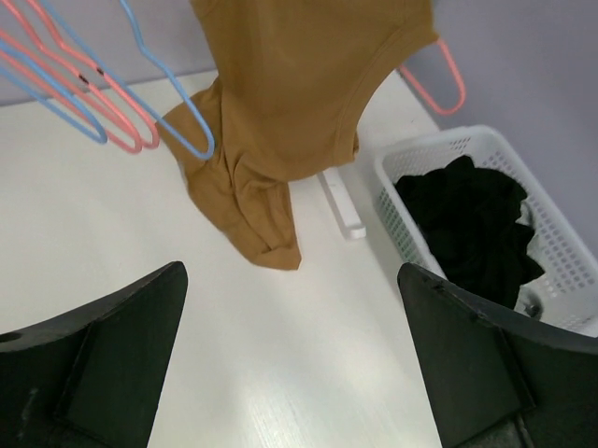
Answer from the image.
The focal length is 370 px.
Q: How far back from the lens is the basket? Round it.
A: 22 inches.
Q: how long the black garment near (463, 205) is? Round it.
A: 8 inches.
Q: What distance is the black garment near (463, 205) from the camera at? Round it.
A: 18 inches.
